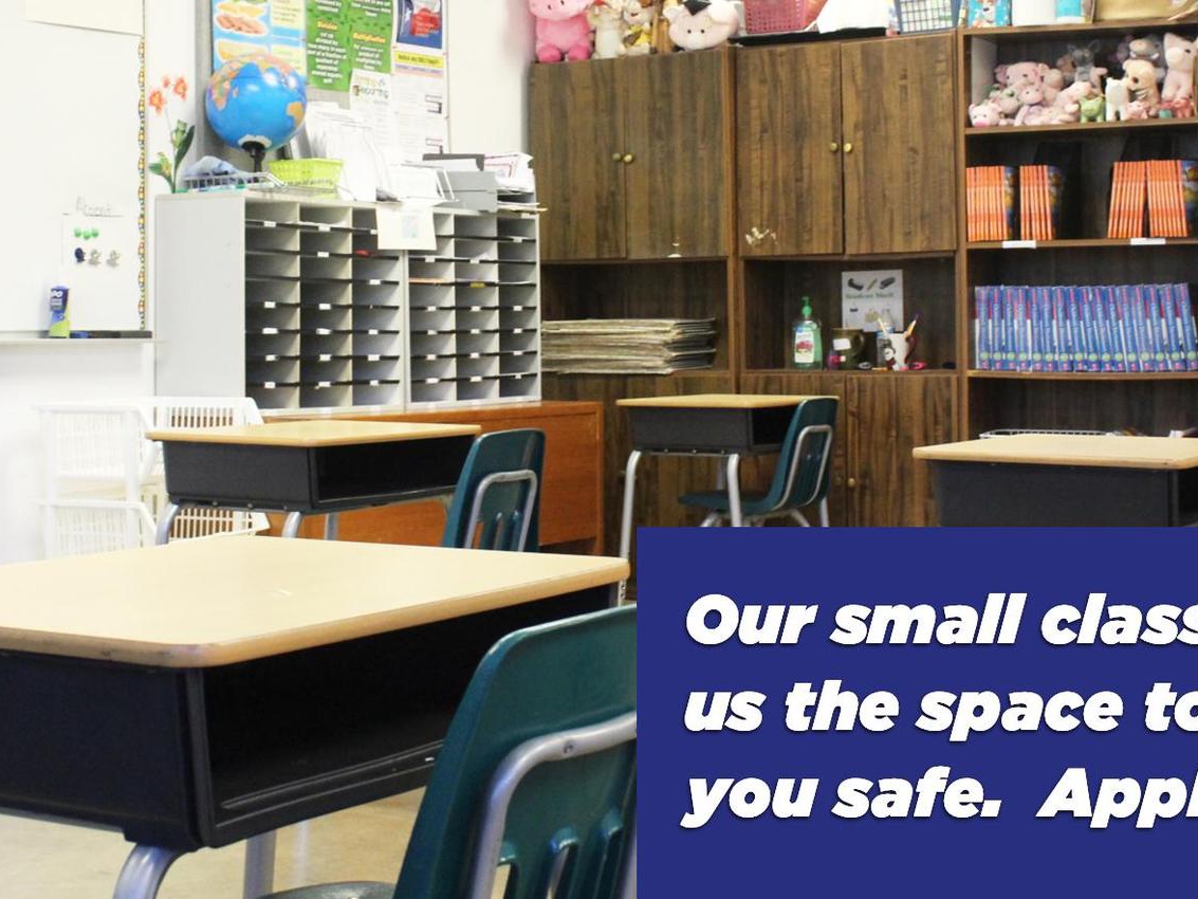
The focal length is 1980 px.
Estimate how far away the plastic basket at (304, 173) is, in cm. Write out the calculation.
Endpoints: (266, 170), (341, 177)
Physical span ≈ 22.6 cm
Apparent span = sqrt((341 - 266)^2 + (177 - 170)^2) = 75 px
Distance = focal length * physical span / apparent span = 1980 * 22.6 / 75 = 596.6 cm
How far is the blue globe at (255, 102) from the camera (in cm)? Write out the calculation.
Endpoints: (204, 102), (307, 102)
Physical span ≈ 30.5 cm
Apparent span = 307 - 204 = 103 px
Distance = focal length * physical span / apparent span = 1980 * 30.5 / 103 = 586.3 cm
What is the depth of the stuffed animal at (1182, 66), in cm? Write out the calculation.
Endpoints: (1180, 36), (1179, 100)
Physical span ≈ 20.6 cm
Apparent span = sqrt((1180 - 1179)^2 + (100 - 36)^2) = 64 px
Distance = focal length * physical span / apparent span = 1980 * 20.6 / 64 = 637.3 cm
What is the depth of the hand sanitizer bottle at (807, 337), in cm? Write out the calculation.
Endpoints: (805, 296), (807, 369)
Physical span ≈ 26.5 cm
Apparent span = sqrt((807 - 805)^2 + (369 - 296)^2) = 73 px
Distance = focal length * physical span / apparent span = 1980 * 26.5 / 73 = 718.8 cm
